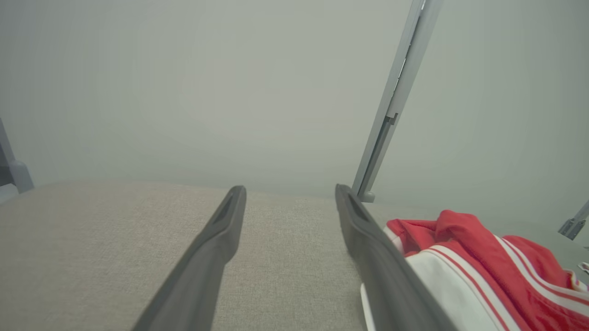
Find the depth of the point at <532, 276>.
approx. 184 millimeters
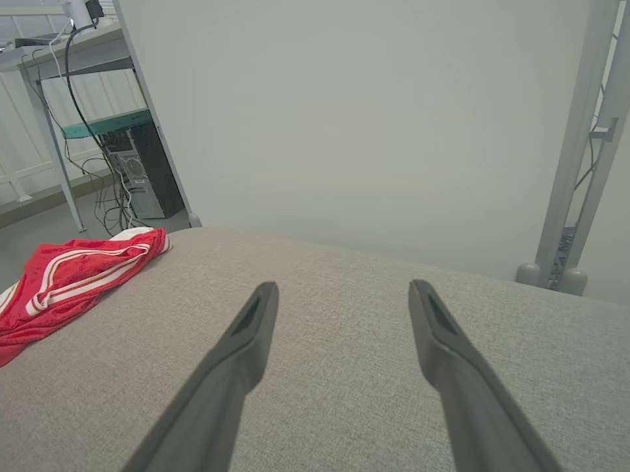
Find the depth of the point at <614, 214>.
approx. 479 millimeters
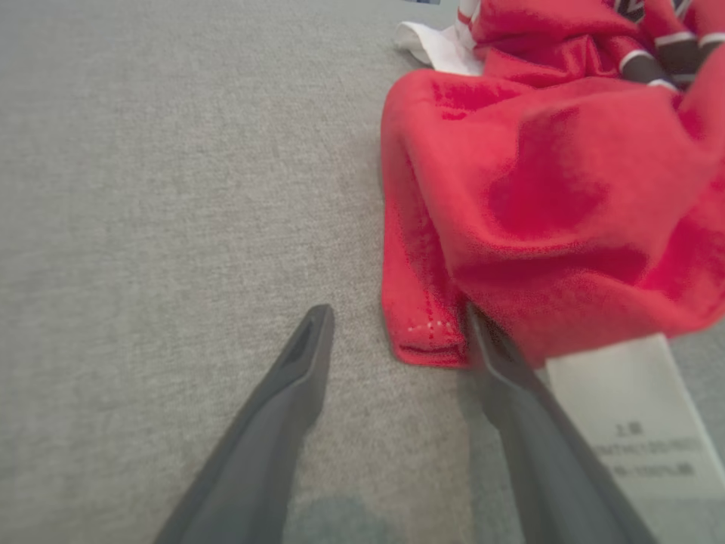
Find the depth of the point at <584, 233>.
approx. 65 millimeters
